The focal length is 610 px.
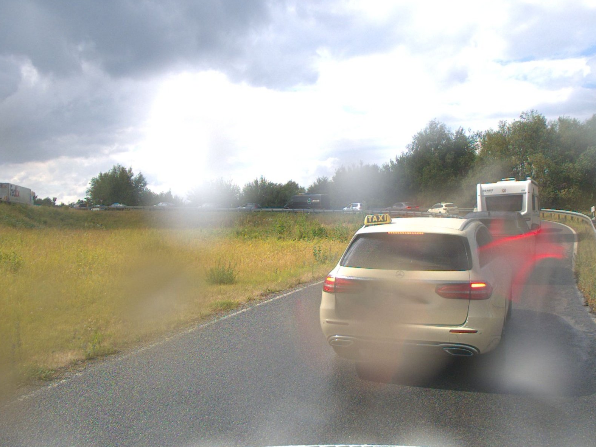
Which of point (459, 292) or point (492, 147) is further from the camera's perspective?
point (492, 147)

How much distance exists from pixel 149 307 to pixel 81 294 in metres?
2.23

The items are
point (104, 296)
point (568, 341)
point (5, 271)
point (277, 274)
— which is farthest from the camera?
point (277, 274)

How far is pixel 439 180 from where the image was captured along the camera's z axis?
246 ft

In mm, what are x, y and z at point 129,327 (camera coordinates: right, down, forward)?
(-2400, 1425, 8841)

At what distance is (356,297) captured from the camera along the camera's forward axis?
5.71 m

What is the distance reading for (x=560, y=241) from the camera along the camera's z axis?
82.1ft

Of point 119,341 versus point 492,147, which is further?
point 492,147

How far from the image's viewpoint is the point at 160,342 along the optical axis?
24.8ft

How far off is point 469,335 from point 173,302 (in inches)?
283

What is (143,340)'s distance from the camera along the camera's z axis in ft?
25.4

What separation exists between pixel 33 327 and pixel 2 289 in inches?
110

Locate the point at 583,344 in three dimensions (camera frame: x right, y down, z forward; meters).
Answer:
(3.37, 1.36, 7.10)

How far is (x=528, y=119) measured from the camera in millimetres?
71155

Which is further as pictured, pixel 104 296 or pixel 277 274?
pixel 277 274

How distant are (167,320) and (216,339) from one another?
5.94ft

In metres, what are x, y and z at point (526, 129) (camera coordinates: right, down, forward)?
(27.46, -10.75, 72.28)

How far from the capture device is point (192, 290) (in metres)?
13.3

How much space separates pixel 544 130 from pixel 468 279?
228ft

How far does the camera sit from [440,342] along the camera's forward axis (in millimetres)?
5355

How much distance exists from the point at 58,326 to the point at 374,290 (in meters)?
5.73

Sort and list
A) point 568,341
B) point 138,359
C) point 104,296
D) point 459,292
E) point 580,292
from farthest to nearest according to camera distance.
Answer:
1. point 104,296
2. point 580,292
3. point 568,341
4. point 138,359
5. point 459,292

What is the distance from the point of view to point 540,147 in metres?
68.1
